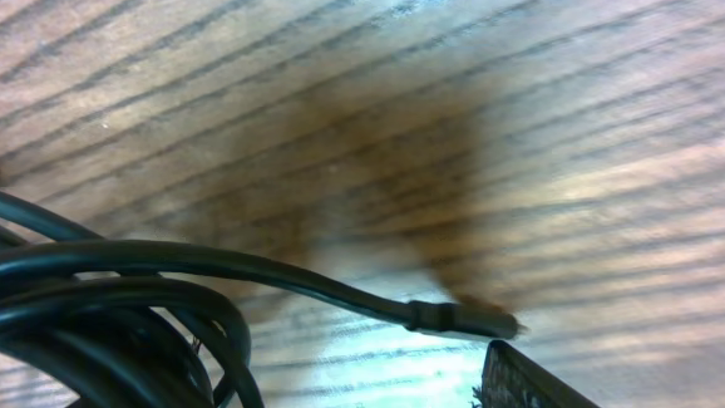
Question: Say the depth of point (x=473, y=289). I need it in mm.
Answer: That's 105 mm.

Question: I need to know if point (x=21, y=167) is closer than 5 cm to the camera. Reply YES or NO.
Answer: NO.

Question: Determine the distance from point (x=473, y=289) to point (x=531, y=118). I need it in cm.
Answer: It comes to 4.4 cm.

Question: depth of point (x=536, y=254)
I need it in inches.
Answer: It's 4.0 in away.

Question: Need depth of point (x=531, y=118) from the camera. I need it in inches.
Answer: About 3.7 in from the camera.

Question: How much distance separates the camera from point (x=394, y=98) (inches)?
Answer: 3.7 in or so.

